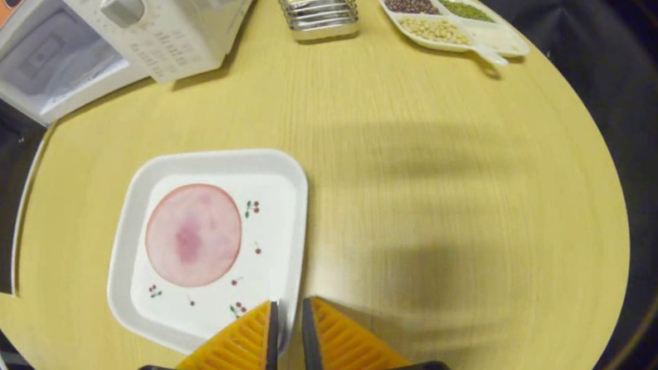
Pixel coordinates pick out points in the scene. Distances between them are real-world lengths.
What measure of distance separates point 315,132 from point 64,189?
32.4 cm

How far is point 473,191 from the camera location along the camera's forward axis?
0.544 feet

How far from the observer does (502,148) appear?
0.176 metres

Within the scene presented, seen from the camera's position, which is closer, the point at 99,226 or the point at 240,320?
the point at 240,320

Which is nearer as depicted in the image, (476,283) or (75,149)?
(476,283)

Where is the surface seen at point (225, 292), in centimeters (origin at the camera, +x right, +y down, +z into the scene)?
(-6.4, 7.9, 14.8)

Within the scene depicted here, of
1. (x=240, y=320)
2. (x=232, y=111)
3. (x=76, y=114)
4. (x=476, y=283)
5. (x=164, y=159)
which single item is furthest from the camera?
(x=76, y=114)

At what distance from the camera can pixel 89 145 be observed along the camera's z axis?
0.237 m

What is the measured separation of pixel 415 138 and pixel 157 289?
0.228 metres

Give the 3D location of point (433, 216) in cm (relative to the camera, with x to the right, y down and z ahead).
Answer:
(6.8, 2.1, 16.2)

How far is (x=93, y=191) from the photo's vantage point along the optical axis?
203mm

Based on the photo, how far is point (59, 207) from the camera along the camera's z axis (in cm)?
20.0

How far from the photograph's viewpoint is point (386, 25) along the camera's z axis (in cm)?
25.3

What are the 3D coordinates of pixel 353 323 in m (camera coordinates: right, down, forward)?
(0.014, 0.073, 0.110)

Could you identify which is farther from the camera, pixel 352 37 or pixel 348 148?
pixel 352 37

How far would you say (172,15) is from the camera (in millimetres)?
151

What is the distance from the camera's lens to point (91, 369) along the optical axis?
115 mm

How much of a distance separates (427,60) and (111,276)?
348mm

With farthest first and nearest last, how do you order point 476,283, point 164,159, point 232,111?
point 232,111 → point 164,159 → point 476,283

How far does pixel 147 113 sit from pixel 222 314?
0.255m

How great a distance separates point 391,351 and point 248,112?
21.9 cm

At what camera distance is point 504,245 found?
0.485 ft

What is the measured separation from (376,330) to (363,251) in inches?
2.21
